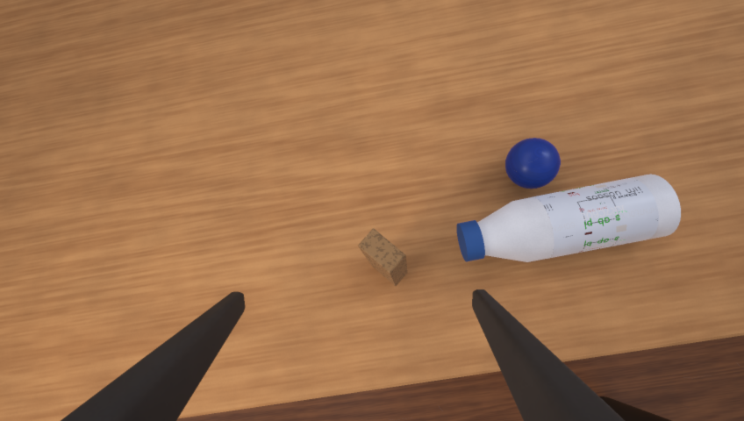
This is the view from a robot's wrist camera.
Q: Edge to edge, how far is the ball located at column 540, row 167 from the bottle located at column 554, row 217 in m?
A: 0.01
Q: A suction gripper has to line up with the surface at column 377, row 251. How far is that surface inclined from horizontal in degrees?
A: 0
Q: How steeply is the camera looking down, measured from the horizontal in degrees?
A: 71
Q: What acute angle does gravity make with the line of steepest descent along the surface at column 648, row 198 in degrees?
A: 88
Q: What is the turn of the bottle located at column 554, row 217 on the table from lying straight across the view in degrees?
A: 10
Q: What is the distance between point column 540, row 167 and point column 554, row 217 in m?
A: 0.04
